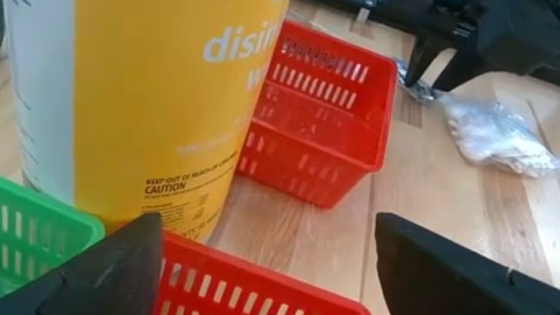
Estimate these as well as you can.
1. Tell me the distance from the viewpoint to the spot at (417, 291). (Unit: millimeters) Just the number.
89
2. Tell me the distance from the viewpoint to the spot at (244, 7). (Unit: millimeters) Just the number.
140
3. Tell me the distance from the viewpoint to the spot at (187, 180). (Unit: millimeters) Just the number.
187
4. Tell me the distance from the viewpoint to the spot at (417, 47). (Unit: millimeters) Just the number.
426
